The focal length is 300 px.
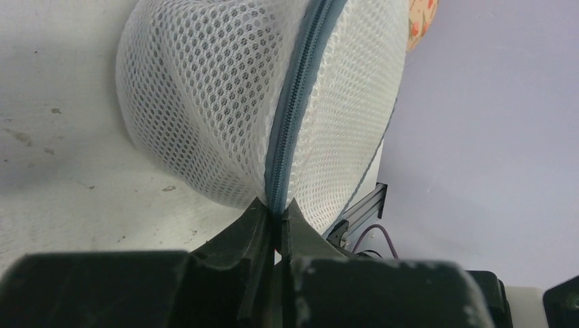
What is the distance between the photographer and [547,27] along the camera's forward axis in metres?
0.48

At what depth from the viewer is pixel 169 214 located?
0.24 meters

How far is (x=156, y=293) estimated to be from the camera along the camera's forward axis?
31mm

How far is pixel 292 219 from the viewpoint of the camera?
0.11 metres

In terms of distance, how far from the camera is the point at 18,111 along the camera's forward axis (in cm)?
14.7

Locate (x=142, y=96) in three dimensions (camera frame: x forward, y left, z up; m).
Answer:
(0.147, 0.073, 0.036)

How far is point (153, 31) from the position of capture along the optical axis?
0.13 meters

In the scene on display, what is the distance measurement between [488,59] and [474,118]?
0.11m

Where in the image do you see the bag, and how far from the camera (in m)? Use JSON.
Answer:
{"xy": [205, 102], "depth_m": 0.120}

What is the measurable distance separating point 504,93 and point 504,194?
0.635 feet

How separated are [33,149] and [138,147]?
53 millimetres

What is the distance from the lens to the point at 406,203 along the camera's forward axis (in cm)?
69.6

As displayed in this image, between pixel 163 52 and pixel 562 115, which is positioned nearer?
pixel 163 52

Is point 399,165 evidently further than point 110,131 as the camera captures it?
Yes

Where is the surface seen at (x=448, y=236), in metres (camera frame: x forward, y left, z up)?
(0.656, -0.359, -0.153)

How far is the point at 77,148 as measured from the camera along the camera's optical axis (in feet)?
0.57

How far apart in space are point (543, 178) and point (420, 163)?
0.21 metres

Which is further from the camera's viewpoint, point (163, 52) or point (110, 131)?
point (110, 131)
